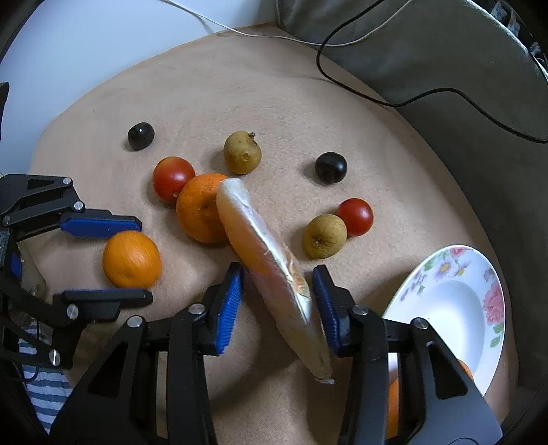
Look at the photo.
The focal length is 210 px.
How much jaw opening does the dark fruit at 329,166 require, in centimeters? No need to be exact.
The dark fruit at 329,166: about 2 cm.

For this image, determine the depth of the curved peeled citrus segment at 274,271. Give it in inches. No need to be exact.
Approximately 4 in.

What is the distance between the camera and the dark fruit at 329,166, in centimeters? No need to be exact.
It's about 14 cm away.

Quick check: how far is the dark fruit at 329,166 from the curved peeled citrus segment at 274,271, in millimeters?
It comes to 85 mm.

